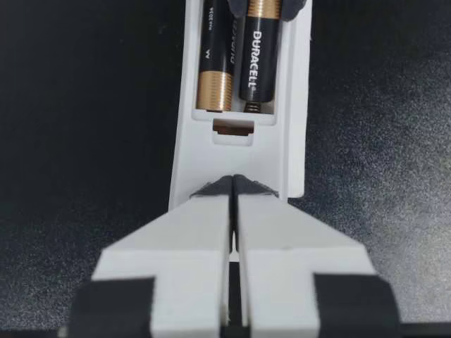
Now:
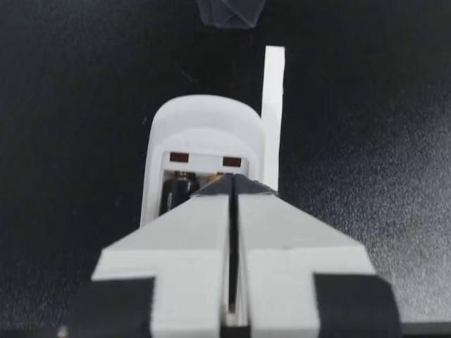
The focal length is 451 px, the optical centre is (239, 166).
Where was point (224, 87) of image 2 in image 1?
out of view
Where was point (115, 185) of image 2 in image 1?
[155, 10]
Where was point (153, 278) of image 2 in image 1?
on the gripper
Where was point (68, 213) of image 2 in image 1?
[113, 36]
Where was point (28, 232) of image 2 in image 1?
[77, 54]
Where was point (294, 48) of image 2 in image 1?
out of view
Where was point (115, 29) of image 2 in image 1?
out of view
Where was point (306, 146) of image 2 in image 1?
out of view
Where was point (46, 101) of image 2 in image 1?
out of view
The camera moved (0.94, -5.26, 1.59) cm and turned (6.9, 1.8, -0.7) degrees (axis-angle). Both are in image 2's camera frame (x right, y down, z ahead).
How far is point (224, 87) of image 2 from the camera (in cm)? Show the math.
Same point in image 1: out of view, so can't triangulate
Estimated depth ≈ 19.7 cm
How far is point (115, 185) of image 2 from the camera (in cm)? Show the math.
Same point in image 1: (155, 10)
Lens distortion: small
Corrected for the turn = (155, 10) rotated by (-6.9, -1.8, 0.7) degrees = (145, 67)
Parallax in y = 67 - 185 = -118 px
Pixels from centre = 67 - 166 = -99 px
Depth = (focal length · move down - pixels from centre · move ahead) / parallax = (451 · (-5.26) - (-99) · 1.59) / (-118) = (-2372.26 - (-157.41)) / (-118) = -2214.85 / (-118) = 18.8 cm
